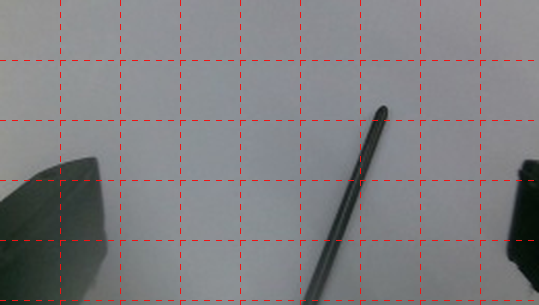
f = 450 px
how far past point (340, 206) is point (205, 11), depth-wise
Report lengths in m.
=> 0.056 m
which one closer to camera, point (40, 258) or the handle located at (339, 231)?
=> point (40, 258)
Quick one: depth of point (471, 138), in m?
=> 0.205 m
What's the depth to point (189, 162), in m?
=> 0.210 m
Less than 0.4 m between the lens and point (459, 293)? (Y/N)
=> Y
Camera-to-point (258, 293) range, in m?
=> 0.182 m
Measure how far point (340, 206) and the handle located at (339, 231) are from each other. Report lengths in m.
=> 0.011 m
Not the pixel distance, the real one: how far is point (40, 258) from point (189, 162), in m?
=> 0.144 m
